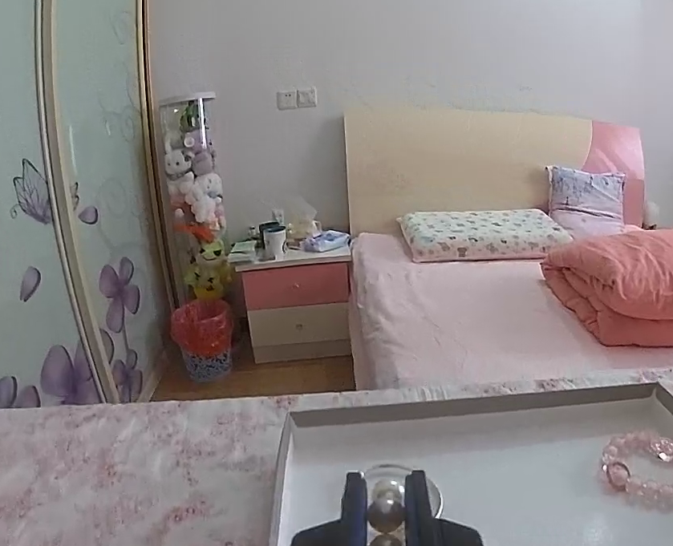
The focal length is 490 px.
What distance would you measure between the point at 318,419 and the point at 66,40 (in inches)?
63.55

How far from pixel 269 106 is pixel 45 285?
4.215ft

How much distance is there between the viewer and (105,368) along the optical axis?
1.544 m

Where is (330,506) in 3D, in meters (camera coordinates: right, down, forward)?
(-0.006, 0.156, 0.307)

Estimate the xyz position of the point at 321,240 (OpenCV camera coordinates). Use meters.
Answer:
(-0.065, -0.140, 2.089)

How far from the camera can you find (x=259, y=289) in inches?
79.80

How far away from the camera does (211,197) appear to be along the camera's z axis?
2.089 m

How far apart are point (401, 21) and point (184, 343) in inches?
67.05

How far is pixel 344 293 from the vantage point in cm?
203.3

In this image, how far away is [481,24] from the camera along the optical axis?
6.745 ft

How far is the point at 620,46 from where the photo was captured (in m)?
2.059

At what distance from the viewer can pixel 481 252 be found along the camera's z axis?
182.0 centimetres

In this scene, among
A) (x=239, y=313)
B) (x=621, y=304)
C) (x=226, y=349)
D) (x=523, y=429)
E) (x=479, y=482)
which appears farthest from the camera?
(x=239, y=313)

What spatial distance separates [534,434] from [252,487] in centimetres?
22.9

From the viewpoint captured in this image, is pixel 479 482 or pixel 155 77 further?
pixel 155 77

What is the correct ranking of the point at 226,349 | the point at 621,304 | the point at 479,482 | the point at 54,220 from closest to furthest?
the point at 479,482
the point at 621,304
the point at 54,220
the point at 226,349

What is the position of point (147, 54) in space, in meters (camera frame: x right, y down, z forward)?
(-0.886, -1.052, 2.040)

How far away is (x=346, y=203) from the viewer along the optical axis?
229.1 centimetres

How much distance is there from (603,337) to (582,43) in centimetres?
170.4

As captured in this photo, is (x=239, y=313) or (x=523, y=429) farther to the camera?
(x=239, y=313)

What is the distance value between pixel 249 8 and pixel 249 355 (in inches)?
63.26

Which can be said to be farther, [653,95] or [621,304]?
[653,95]

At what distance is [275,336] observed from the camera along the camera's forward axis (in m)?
2.082
